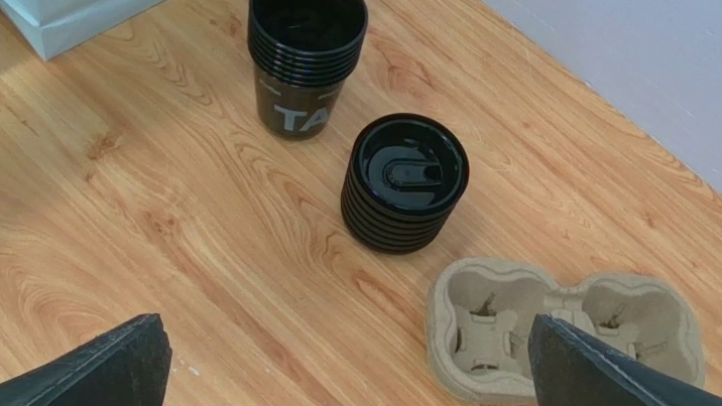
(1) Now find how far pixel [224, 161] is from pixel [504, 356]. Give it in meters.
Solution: Around 0.286 m.
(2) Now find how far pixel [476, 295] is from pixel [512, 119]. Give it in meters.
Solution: Around 0.225 m.
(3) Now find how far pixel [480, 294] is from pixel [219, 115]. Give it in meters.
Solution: Around 0.280 m.
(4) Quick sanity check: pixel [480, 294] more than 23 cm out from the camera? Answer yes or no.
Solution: Yes
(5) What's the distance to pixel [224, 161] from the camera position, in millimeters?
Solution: It's 567 mm away.
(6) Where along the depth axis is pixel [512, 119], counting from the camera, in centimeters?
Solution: Looks like 65.6 cm.
